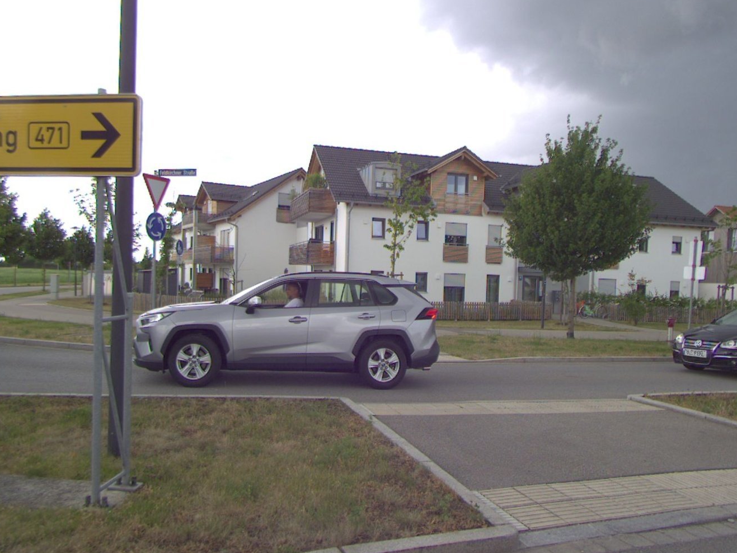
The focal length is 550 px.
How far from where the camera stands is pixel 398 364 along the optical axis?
8.18 metres

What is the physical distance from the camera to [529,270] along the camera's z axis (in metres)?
34.7

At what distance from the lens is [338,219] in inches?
1254

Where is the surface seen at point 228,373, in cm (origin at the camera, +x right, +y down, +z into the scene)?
(-215, 143, 832)

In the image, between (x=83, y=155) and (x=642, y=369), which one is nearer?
(x=83, y=155)

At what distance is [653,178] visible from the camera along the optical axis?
1688 inches

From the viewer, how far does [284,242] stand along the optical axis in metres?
42.8

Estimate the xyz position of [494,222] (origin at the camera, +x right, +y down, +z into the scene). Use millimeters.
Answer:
(7569, -3121, 33960)

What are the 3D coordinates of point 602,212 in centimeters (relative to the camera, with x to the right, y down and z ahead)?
(705, -185, 1712)

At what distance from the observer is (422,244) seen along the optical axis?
3236cm

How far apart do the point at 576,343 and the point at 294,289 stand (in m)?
8.91

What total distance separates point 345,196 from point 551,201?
1453 cm

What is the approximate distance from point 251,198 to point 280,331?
113 feet

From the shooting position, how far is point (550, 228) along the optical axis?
57.1ft

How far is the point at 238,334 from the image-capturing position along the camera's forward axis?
7563 millimetres

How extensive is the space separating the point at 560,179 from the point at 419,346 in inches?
453

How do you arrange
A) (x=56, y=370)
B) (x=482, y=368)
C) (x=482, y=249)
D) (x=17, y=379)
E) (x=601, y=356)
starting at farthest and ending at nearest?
(x=482, y=249) → (x=601, y=356) → (x=482, y=368) → (x=56, y=370) → (x=17, y=379)

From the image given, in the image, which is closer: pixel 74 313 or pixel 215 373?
pixel 215 373

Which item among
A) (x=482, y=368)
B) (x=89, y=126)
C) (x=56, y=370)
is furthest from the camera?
(x=482, y=368)

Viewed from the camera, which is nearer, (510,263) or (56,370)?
(56,370)

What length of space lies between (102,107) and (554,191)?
17.1 meters

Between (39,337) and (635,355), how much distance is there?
13195mm

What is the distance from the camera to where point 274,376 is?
323 inches
